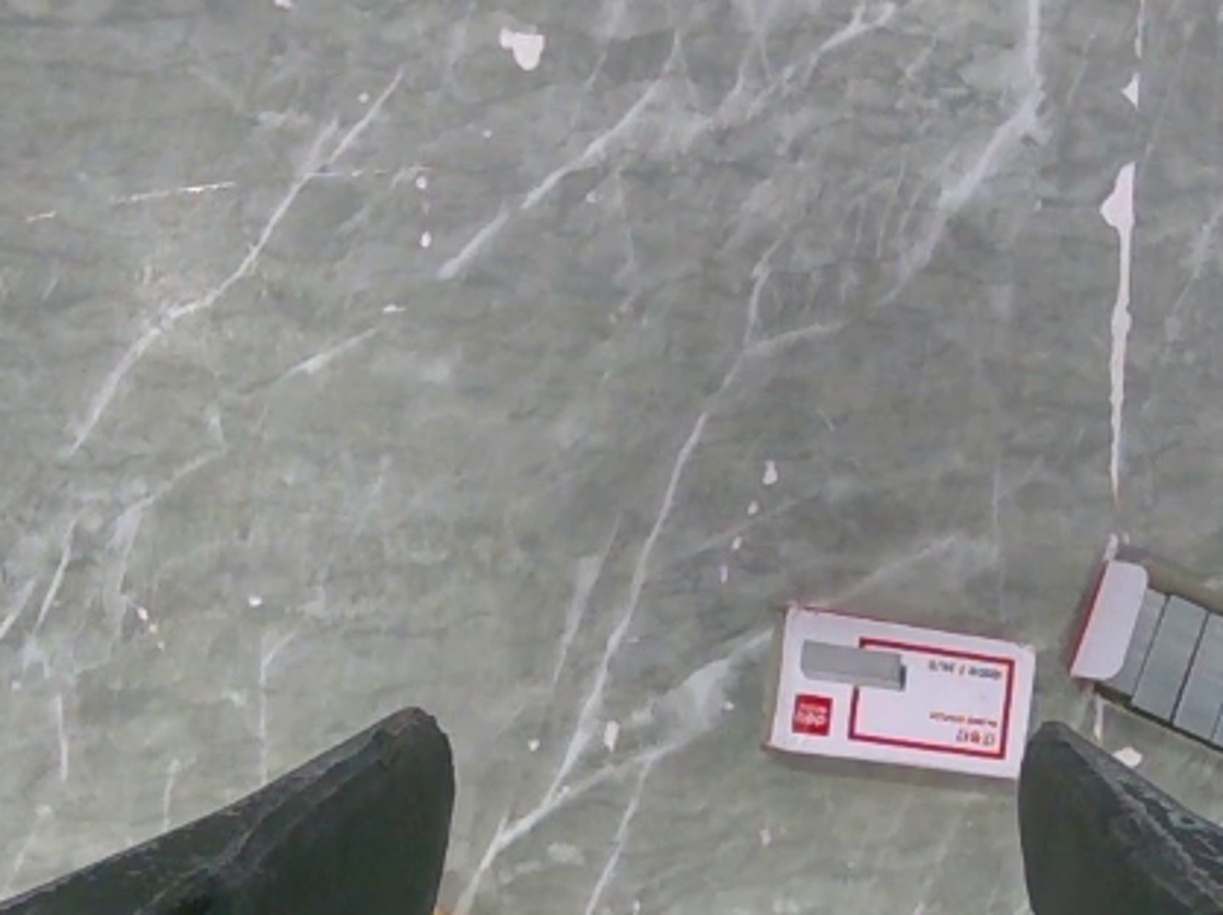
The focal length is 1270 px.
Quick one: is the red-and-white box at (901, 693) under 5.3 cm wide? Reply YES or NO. YES
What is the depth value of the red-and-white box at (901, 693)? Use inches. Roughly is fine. Roughly 13 in
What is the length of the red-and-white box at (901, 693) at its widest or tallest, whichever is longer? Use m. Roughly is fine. Roughly 0.07 m
